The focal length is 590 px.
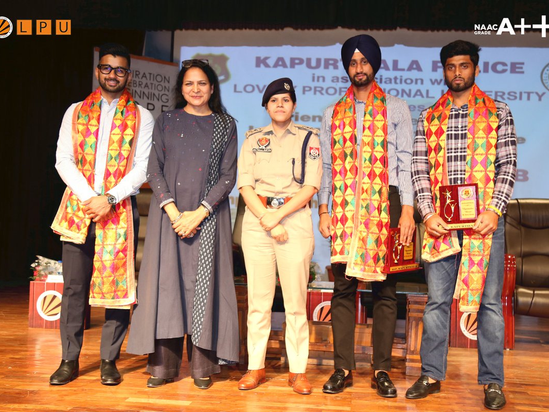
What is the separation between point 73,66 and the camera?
673 centimetres

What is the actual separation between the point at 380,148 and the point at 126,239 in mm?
1334

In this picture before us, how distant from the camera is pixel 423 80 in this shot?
5.80 metres

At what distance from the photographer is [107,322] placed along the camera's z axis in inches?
116

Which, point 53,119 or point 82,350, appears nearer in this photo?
point 82,350

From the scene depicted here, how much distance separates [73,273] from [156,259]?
0.43 meters

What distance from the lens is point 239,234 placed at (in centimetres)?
492

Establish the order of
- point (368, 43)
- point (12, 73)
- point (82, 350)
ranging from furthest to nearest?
point (12, 73)
point (82, 350)
point (368, 43)

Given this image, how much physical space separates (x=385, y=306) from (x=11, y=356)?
2.14m

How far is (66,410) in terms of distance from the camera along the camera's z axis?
243 centimetres

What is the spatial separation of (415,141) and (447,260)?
0.58m

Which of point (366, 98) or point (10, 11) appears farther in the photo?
point (10, 11)

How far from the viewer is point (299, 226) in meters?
2.77

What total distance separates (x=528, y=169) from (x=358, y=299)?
8.91 ft

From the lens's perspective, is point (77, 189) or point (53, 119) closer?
point (77, 189)

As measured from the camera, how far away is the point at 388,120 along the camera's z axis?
279 cm

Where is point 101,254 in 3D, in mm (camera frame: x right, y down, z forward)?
(-859, 242, 2915)

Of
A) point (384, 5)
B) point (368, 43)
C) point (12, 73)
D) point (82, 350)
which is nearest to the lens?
point (368, 43)

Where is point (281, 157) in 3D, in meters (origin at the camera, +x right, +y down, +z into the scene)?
(0.03, -0.23, 2.80)

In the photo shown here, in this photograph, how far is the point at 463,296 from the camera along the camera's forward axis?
8.66 ft

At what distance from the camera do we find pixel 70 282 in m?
2.90

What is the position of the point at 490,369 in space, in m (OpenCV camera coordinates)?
(0.97, 0.74, 2.65)

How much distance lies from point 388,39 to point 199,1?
1.91m
